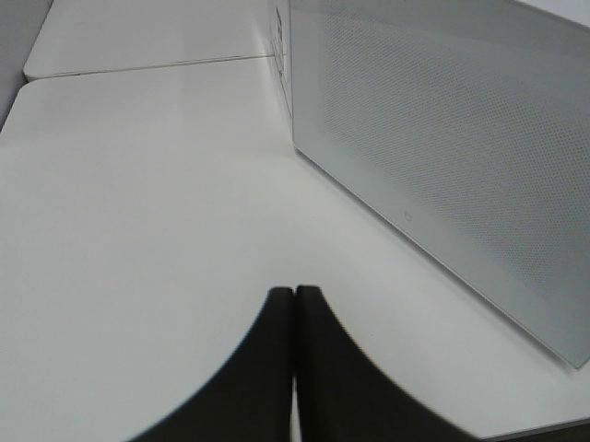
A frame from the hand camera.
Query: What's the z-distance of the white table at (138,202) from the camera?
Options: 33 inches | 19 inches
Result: 19 inches
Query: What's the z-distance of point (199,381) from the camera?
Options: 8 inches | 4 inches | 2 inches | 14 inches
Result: 14 inches
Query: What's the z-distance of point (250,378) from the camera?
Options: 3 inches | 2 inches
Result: 3 inches
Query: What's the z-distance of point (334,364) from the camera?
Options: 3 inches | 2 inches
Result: 3 inches
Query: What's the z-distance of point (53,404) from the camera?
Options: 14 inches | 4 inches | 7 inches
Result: 14 inches
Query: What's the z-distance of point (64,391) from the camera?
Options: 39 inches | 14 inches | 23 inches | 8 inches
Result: 14 inches
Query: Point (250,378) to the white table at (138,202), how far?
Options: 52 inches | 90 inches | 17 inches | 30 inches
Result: 17 inches
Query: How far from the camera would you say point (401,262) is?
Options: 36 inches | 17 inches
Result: 17 inches
